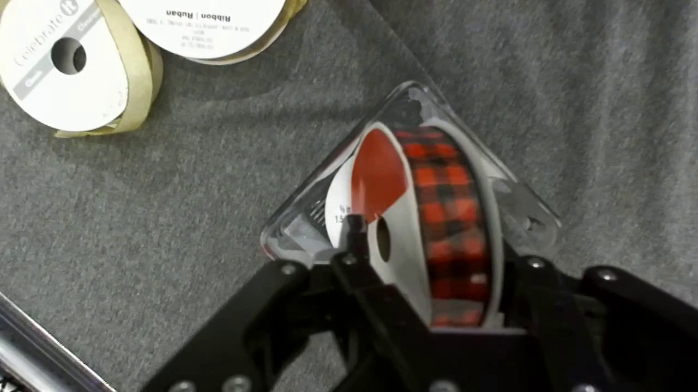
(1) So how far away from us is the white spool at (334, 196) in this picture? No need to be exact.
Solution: 22 centimetres
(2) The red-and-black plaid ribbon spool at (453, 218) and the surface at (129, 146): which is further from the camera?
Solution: the surface at (129, 146)
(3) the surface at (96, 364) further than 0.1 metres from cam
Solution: yes
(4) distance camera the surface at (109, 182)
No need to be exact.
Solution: 25 centimetres
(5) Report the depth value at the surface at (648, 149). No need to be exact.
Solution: 24 centimetres
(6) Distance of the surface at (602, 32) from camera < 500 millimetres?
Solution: yes
